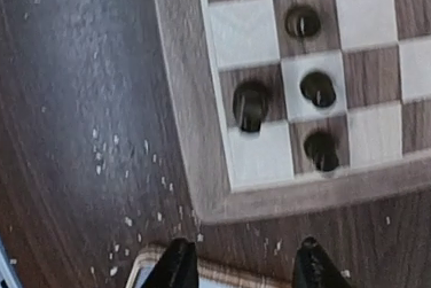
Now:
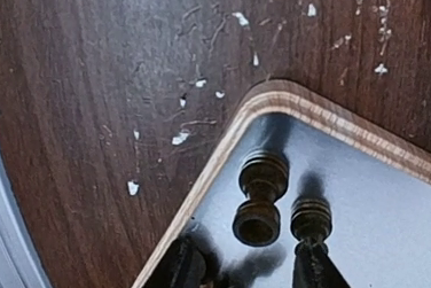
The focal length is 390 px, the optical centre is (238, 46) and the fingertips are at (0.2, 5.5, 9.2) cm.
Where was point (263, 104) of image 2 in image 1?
[142, 260]
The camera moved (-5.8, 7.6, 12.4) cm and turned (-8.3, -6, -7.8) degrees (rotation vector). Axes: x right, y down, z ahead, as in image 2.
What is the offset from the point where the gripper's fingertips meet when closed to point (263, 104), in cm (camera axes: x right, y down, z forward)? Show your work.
In image 1: (142, 260)
Lens distortion: too large to triangulate
Depth ≈ 11.1 cm
Right of the camera = (x - centre x) · depth / focal length = (263 - 238) · 11.1 / 390 = 0.7 cm
Down from the camera = (y - centre y) · depth / focal length = (104 - 46) · 11.1 / 390 = 1.7 cm
Offset = (right, down, depth) - fingertips = (0.7, 1.7, 11.1) - (0.2, 5.5, 9.2) = (0.5, -3.8, 1.9) cm
Would closing now pinch that exact spot? no
